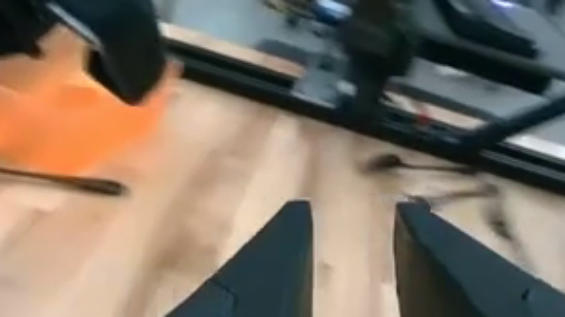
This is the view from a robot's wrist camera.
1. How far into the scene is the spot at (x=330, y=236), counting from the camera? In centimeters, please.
54.8
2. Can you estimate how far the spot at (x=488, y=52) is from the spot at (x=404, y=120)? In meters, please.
0.381
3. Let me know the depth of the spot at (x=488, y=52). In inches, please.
41.6
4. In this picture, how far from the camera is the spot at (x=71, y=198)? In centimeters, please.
49.9
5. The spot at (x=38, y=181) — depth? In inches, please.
19.9
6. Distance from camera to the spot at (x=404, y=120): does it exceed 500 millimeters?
Yes
